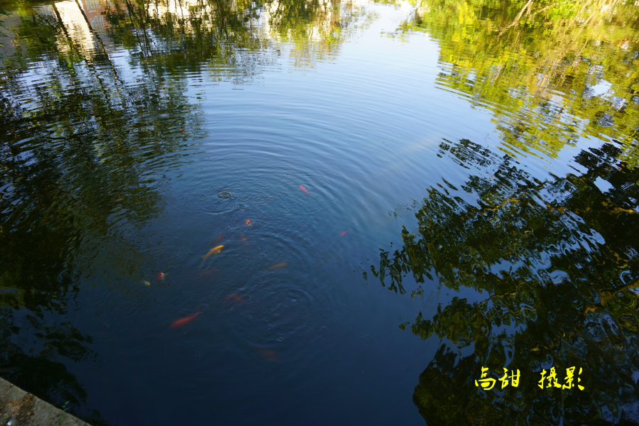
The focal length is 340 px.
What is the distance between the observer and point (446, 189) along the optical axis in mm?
9125

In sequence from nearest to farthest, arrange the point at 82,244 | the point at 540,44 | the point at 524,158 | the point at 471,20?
the point at 82,244
the point at 524,158
the point at 540,44
the point at 471,20

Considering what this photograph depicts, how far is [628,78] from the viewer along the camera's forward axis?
18672 millimetres

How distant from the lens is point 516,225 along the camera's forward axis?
316 inches

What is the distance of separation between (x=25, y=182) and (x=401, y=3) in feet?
169

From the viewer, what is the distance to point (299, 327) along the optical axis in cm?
535

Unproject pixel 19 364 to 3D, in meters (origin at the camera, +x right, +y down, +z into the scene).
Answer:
(-4.11, 2.08, 4.62)

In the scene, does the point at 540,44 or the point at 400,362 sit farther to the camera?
the point at 540,44

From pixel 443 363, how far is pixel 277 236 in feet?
12.5

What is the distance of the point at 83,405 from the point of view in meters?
4.27

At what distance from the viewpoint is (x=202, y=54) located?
20.0 meters

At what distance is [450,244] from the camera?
289 inches

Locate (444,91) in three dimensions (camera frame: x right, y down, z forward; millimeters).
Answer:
(6142, -5934, 16531)

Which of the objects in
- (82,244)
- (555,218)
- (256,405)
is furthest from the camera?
(555,218)

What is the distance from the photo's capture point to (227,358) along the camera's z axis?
16.1 ft

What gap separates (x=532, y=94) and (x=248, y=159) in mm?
14762

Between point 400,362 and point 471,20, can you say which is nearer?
point 400,362

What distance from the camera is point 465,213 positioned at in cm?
826

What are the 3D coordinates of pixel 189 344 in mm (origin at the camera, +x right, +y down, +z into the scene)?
(-1954, 1975, 5059)

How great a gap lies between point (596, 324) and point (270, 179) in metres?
7.35

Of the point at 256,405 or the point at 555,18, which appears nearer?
the point at 256,405

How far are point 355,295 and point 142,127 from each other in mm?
9283

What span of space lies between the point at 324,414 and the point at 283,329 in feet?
4.39
